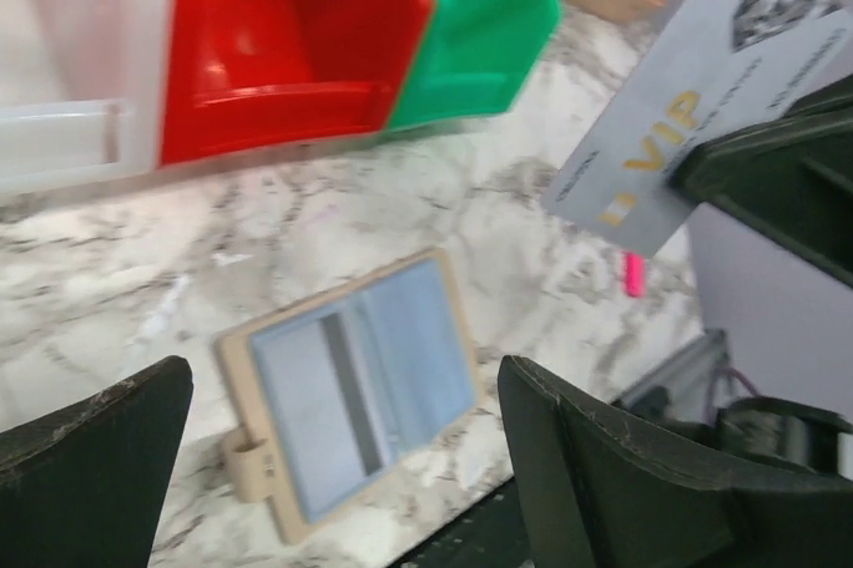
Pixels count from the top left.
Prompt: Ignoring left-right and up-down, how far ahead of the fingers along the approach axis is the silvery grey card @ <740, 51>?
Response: Only counting the approach direction, the silvery grey card @ <740, 51> is forward of the fingertip plane by 7 centimetres.

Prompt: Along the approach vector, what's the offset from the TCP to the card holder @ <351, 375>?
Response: The fingertips would draw level with the card holder @ <351, 375> after a forward move of 7 centimetres.

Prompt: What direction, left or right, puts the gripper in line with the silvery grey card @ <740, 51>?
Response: Relative to my fingers, the silvery grey card @ <740, 51> is on my right.

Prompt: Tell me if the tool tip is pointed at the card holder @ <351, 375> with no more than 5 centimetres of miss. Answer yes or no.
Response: no

